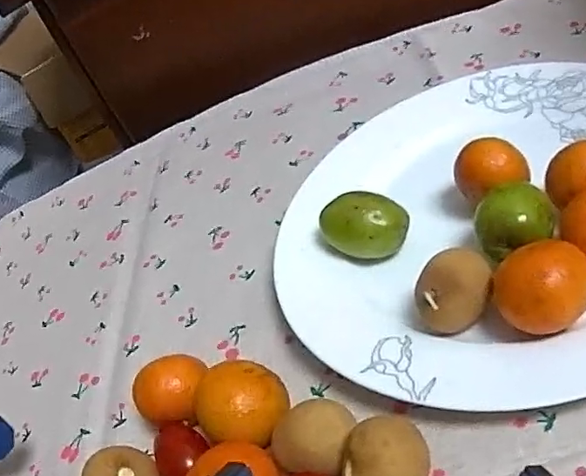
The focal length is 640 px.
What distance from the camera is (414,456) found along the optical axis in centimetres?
17.7

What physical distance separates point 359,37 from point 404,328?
289 millimetres

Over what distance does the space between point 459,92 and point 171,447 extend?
22.2cm

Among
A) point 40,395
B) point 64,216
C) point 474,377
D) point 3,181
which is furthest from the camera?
point 3,181

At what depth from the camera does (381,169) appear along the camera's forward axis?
0.304m

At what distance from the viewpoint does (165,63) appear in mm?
484

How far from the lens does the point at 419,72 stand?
378mm

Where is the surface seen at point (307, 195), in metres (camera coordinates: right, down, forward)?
(0.007, -0.020, 0.303)

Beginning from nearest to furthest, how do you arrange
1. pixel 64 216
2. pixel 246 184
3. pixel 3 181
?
pixel 246 184 < pixel 64 216 < pixel 3 181

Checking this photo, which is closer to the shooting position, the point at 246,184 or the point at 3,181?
the point at 246,184

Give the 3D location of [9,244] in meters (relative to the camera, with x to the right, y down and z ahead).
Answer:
(-0.213, -0.001, 0.454)

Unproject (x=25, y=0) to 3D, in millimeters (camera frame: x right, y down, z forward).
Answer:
(-206, -184, 442)

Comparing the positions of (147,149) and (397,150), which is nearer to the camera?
(397,150)

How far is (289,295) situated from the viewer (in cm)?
25.5

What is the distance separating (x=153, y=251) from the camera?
35.1 cm

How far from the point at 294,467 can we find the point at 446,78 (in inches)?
9.79

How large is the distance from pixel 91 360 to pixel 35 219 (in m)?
0.192

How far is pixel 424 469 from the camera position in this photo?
17.8cm

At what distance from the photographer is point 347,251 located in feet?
0.860

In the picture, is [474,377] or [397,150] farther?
[397,150]

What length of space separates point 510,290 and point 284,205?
0.516 feet

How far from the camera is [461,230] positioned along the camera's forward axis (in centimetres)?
25.8

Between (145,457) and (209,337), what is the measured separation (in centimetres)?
7.1
